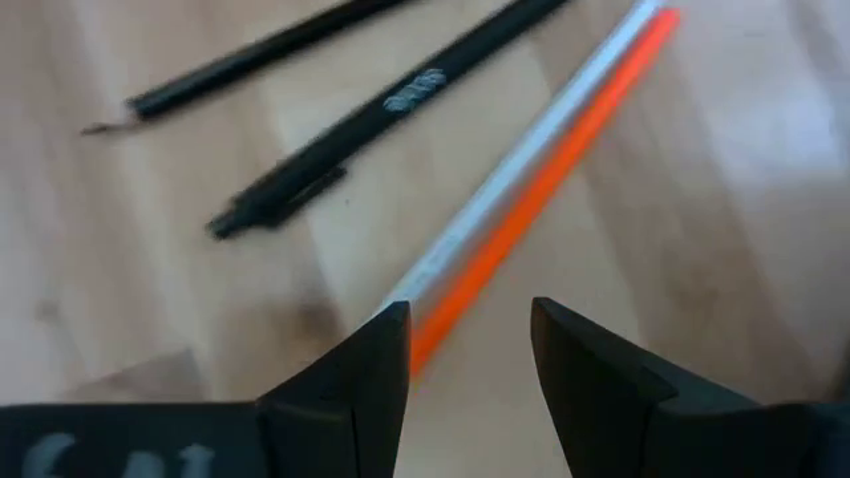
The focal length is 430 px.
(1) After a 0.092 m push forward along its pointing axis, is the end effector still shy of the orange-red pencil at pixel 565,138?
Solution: no
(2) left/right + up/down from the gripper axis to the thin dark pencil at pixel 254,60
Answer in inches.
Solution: To line the gripper up with the thin dark pencil at pixel 254,60 in its own frame, it should move 2.5 in left and 2.5 in up.
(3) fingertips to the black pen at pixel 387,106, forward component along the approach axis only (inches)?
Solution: Around 1.5 in forward.
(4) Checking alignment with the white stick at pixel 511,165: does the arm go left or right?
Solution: Right.
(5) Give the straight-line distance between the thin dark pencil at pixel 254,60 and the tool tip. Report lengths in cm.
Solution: The thin dark pencil at pixel 254,60 is 10.2 cm away.
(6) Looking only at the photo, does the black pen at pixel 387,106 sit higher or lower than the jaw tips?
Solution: The black pen at pixel 387,106 is higher in the photo.
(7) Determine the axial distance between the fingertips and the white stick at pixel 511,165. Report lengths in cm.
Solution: Estimated 4.0 cm.
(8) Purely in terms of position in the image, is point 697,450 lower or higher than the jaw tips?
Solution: Point 697,450 is lower in the image.
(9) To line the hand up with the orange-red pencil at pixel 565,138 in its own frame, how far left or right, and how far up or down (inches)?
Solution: The sideways and vertical offset from the gripper's axis to the orange-red pencil at pixel 565,138 is 1.3 in right and 1.6 in up.
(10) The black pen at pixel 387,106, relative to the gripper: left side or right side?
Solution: From what I can see, left.
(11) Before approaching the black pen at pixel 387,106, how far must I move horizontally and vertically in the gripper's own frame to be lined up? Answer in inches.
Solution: Aligning the claw with the black pen at pixel 387,106 in the gripper's own frame takes 0.9 in left and 2.0 in up.
